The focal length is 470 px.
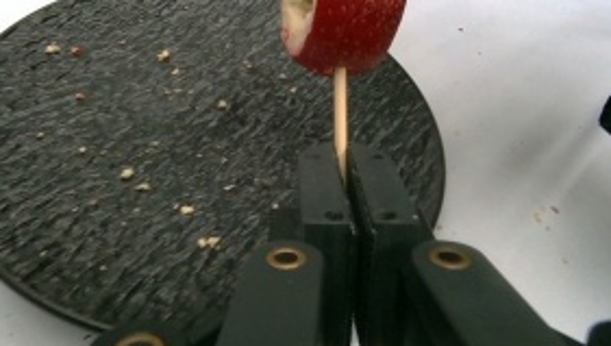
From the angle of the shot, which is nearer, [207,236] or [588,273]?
[207,236]

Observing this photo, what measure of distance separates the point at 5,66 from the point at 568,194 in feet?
0.916

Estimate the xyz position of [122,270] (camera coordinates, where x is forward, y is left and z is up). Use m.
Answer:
(0.158, 0.062, -0.033)

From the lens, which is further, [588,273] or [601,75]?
[601,75]

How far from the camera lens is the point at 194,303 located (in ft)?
0.506

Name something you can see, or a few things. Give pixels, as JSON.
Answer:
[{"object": "thin wooden skewer", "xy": [340, 118]}]

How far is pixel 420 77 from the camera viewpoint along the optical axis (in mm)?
290

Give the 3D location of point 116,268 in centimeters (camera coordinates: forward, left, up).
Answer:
(15.8, 6.4, -3.2)

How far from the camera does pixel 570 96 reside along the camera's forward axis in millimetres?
309

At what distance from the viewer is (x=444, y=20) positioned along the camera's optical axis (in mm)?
339

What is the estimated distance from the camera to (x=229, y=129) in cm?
21.8

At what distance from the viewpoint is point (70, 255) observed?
0.511 ft

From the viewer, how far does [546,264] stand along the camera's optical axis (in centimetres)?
21.9

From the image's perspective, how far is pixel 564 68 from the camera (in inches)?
12.97

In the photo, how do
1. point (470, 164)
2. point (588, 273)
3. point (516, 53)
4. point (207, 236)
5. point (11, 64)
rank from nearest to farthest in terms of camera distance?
point (207, 236)
point (11, 64)
point (588, 273)
point (470, 164)
point (516, 53)

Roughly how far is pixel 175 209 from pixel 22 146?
64 millimetres

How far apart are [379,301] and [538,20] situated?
36.1 centimetres

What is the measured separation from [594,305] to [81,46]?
262 mm
